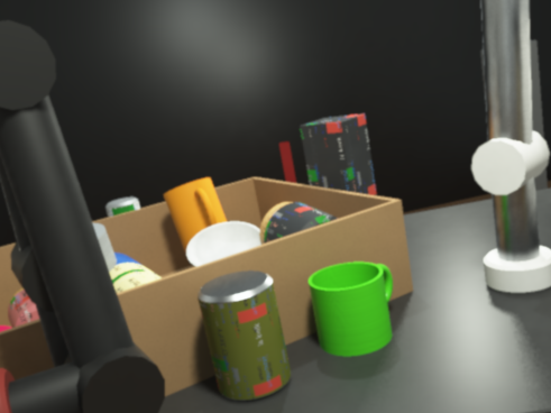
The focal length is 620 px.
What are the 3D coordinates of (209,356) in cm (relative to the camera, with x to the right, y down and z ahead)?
(-7.0, 15.9, 64.9)

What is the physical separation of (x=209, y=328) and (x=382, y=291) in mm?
187

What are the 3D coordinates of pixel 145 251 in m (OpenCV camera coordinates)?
(-0.213, 0.074, 1.011)

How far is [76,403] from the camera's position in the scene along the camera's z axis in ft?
1.459

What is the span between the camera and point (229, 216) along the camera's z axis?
42.37 inches

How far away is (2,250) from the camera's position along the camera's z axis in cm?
90.8

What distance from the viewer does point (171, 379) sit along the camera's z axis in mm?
631

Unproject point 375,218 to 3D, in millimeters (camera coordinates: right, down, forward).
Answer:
(120, 14, 735)

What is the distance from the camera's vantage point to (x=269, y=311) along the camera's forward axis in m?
0.580

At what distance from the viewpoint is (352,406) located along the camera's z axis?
0.547 m

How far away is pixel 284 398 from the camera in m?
0.582

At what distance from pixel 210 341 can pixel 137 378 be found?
145 millimetres

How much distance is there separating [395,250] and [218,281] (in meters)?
0.251

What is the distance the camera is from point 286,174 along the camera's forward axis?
284.6 cm

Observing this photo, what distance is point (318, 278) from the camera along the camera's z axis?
686 mm
